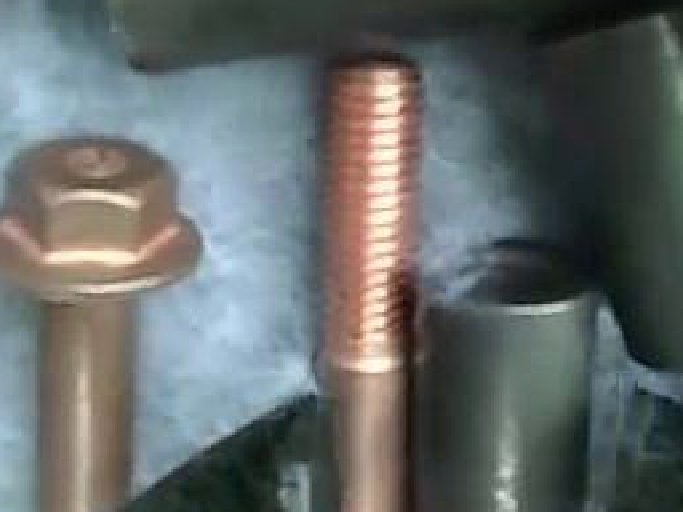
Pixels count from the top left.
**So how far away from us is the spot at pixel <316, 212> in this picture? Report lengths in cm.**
Around 12 cm.

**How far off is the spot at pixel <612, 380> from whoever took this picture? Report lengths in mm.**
Around 123 mm.

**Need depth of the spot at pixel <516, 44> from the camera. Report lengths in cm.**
Around 11 cm.

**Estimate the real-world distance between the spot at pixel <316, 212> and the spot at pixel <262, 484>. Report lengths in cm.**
Around 3 cm.

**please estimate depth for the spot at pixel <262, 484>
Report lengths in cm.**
Around 11 cm.

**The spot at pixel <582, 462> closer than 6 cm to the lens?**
No.

